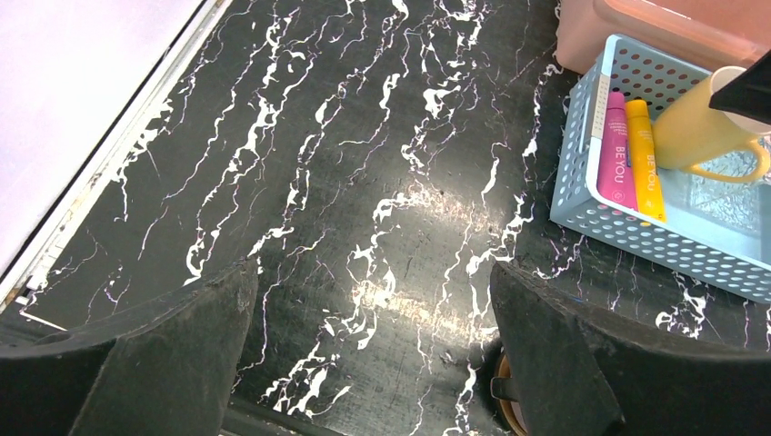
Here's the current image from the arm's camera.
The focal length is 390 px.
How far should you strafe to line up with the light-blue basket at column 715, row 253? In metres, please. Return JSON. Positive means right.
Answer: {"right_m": 0.32}
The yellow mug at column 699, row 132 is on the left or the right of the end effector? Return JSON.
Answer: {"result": "right"}
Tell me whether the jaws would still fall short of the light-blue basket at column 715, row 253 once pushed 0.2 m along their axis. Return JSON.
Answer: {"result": false}
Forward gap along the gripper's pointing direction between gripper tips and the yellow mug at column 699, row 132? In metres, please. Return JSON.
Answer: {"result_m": 0.25}
